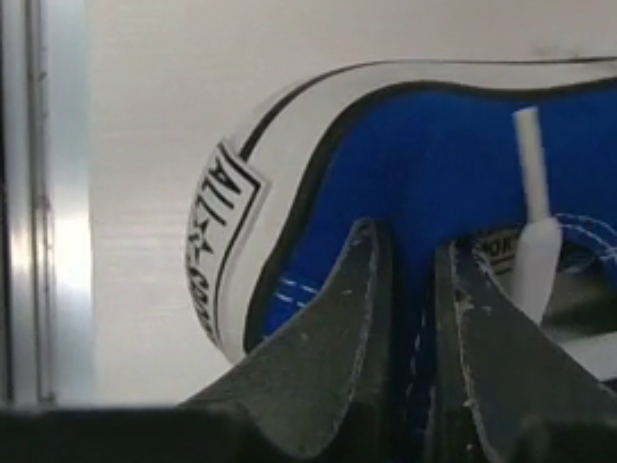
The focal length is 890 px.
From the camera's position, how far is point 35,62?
38.9 cm

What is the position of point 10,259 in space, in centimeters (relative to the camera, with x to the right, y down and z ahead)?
(-12.7, 1.1, 40.9)

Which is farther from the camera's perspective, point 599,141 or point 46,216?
point 46,216

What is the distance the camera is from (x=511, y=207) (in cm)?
14.4

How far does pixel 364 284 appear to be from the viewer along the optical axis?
0.110 meters

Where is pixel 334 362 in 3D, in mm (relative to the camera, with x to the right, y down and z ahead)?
(3, 12, 89)

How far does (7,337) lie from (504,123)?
1.061 feet

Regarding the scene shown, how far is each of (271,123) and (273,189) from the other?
1.2cm

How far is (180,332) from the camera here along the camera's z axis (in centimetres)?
42.2

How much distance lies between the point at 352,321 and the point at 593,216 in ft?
0.227

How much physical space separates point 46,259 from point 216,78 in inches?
4.24

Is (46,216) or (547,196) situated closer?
(547,196)

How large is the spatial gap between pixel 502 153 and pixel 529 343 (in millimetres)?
57

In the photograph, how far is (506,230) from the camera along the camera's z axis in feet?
0.483

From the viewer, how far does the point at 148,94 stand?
396 millimetres

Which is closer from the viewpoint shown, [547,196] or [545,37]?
[547,196]

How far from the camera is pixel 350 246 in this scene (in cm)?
12.8

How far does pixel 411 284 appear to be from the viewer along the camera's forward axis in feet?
0.363

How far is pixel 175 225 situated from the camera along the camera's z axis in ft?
1.347

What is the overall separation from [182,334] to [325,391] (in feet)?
1.141

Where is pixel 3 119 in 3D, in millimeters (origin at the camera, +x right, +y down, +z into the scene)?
(-128, -49, 395)
